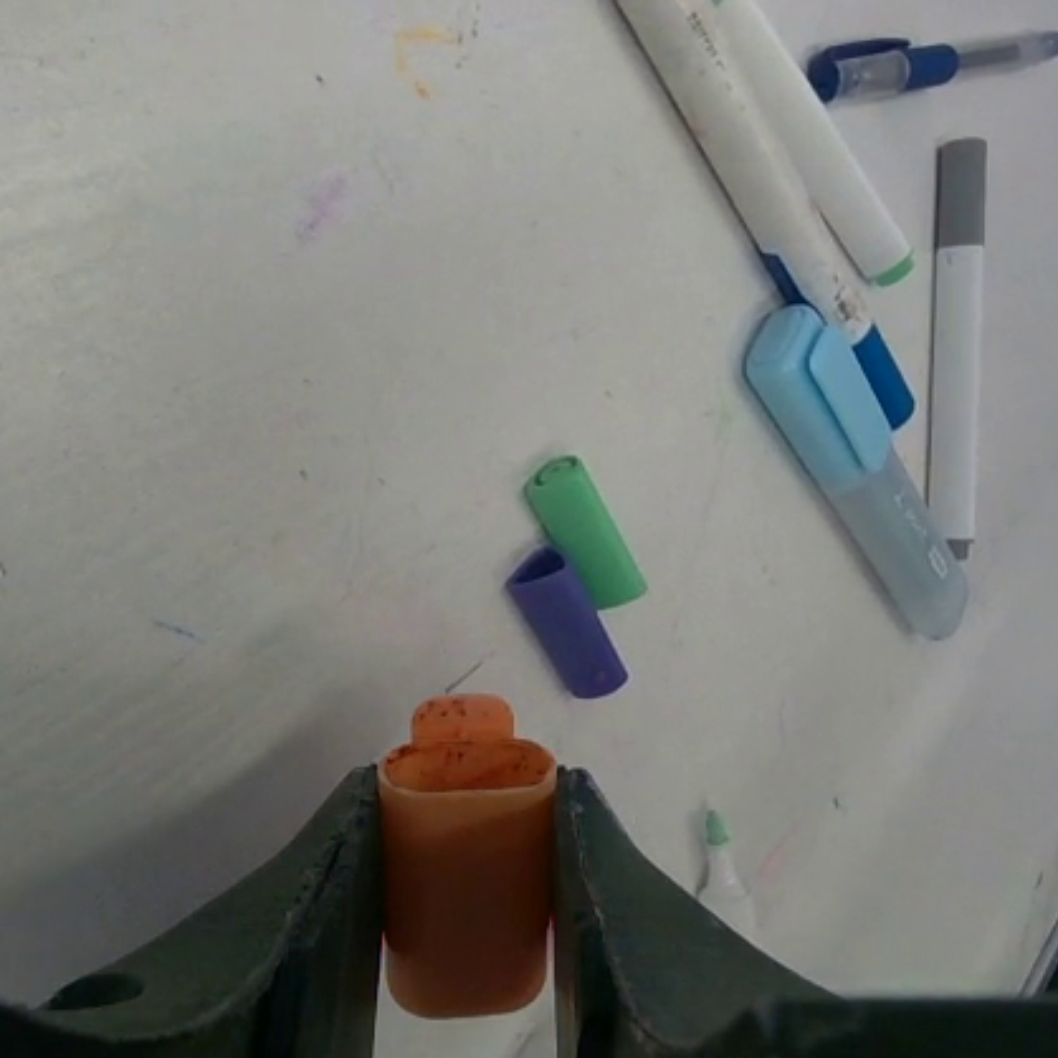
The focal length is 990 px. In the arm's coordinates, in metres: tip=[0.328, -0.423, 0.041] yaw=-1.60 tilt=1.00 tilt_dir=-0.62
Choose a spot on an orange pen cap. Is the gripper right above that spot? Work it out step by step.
Orange pen cap: pixel (469, 871)
Spot straight below the gripper: (371, 747)
Offset right in the image ≈ -0.015 m, after correcting for the viewing angle (in raw pixels, the point is right of the landing spot)
Offset up in the image ≈ -0.006 m
Image right, in the arm's axes = (cos(yaw), sin(yaw)) = (cos(-1.60), sin(-1.60)) = (-0.029, -1.000)
Image up, in the arm's axes = (-sin(yaw), cos(yaw)) = (1.000, -0.029)
Move = offset right × image right + offset up × image up = -0.015 × (-0.029, -1.000) + (-0.006) × (1.000, -0.029) = (-0.006, 0.015) m
Target = tip + move = (0.328, -0.423) + (-0.006, 0.015) = (0.322, -0.408) m
Length of the move = √((-0.006)² + 0.015²) = 0.016 m
Lined up (within 0.02 m)? 0.016 < 0.02, so yes
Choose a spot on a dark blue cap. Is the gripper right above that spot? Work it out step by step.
Dark blue cap: pixel (565, 623)
Spot straight below the gripper: (371, 747)
Offset right in the image ≈ 0.038 m
Offset up in the image ≈ 0.020 m
Image right, in the arm's axes = (cos(yaw), sin(yaw)) = (cos(-1.60), sin(-1.60)) = (-0.029, -1.000)
Image up, in the arm's axes = (-sin(yaw), cos(yaw)) = (1.000, -0.029)
Move = offset right × image right + offset up × image up = 0.038 × (-0.029, -1.000) + 0.020 × (1.000, -0.029) = (0.019, -0.039) m
Target = tip + move = (0.328, -0.423) + (0.019, -0.039) = (0.347, -0.462) m
Length of the move = √(0.019² + (-0.039)²) = 0.043 m
Lined up (within 0.02 m)? 0.043 ≥ 0.02, so no
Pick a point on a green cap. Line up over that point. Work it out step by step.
Green cap: pixel (585, 527)
Spot straight below the gripper: (371, 747)
Offset right in the image ≈ 0.042 m
Offset up in the image ≈ 0.038 m
Image right, in the arm's axes = (cos(yaw), sin(yaw)) = (cos(-1.60), sin(-1.60)) = (-0.029, -1.000)
Image up, in the arm's axes = (-sin(yaw), cos(yaw)) = (1.000, -0.029)
Move = offset right × image right + offset up × image up = 0.042 × (-0.029, -1.000) + 0.038 × (1.000, -0.029) = (0.037, -0.043) m
Target = tip + move = (0.328, -0.423) + (0.037, -0.043) = (0.365, -0.466) m
Length of the move = √(0.037² + (-0.043)²) = 0.057 m
Already lined up (within 0.02 m)? 0.057 ≥ 0.02, so no
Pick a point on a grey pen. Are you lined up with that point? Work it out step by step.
Grey pen: pixel (955, 327)
Spot straight below the gripper: (371, 747)
Offset right in the image ≈ 0.196 m
Offset up in the image ≈ 0.100 m
Image right, in the arm's axes = (cos(yaw), sin(yaw)) = (cos(-1.60), sin(-1.60)) = (-0.029, -1.000)
Image up, in the arm's axes = (-sin(yaw), cos(yaw)) = (1.000, -0.029)
Move = offset right × image right + offset up × image up = 0.196 × (-0.029, -1.000) + 0.100 × (1.000, -0.029) = (0.094, -0.199) m
Target = tip + move = (0.328, -0.423) + (0.094, -0.199) = (0.422, -0.622) m
Length of the move = √(0.094² + (-0.199)²) = 0.220 m
Lined up (within 0.02 m)? 0.220 ≥ 0.02, so no
